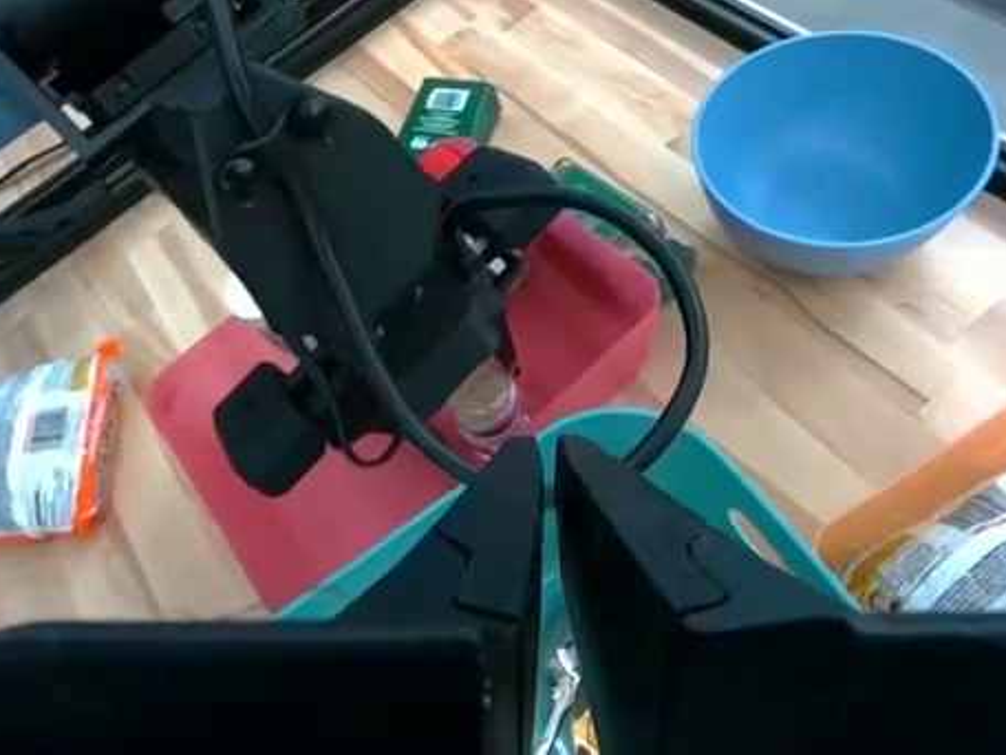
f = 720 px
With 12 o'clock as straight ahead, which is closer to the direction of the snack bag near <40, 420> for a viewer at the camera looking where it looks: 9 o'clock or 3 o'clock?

9 o'clock

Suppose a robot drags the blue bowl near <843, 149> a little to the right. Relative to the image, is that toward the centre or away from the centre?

away from the centre

